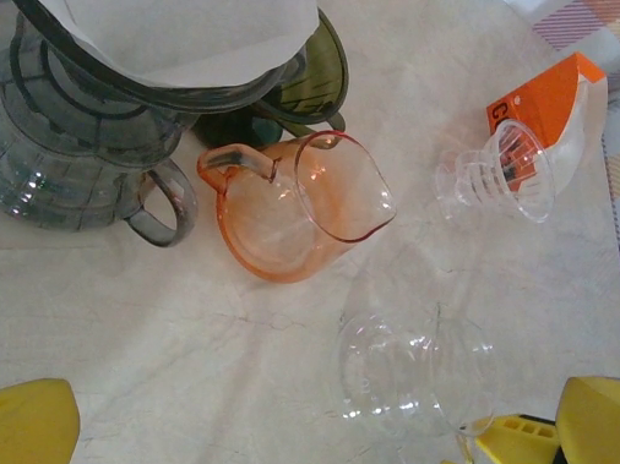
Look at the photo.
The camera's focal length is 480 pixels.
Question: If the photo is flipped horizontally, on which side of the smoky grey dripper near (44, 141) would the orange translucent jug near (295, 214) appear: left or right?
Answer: left

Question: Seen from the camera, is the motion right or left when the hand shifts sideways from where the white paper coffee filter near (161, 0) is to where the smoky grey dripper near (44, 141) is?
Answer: left

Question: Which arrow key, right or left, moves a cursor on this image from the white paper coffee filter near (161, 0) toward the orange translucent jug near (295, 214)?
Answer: right

